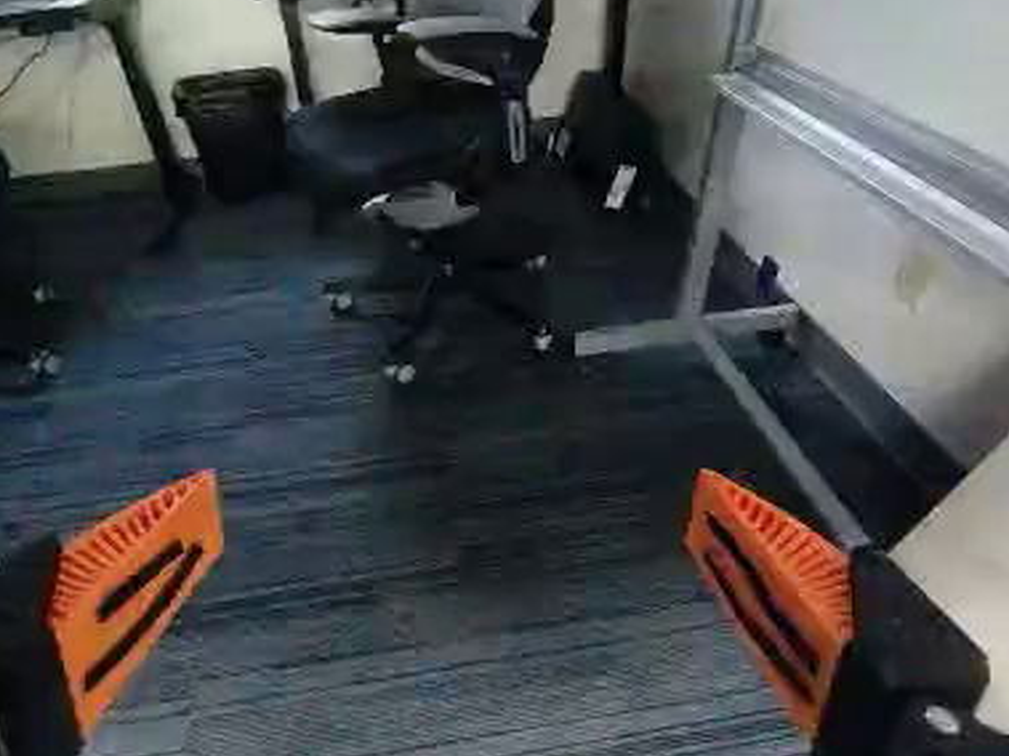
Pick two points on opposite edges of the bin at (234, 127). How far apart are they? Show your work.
Physical span ≈ 44.3 cm
Endpoints: (226, 70), (246, 199)
Span in the image = √((246 - 226)² + (199 - 70)²) = 131 px
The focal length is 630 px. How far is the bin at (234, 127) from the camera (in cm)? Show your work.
Distance = focal length × physical span / span in the image = 630 × 44.3 / 131 = 213.0 cm
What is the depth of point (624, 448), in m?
1.312
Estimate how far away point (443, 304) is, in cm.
174.8
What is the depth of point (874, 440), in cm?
128.1
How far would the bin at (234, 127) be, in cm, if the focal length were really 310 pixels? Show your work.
Distance = focal length × physical span / span in the image = 310 × 44.3 / 131 = 104.8 cm
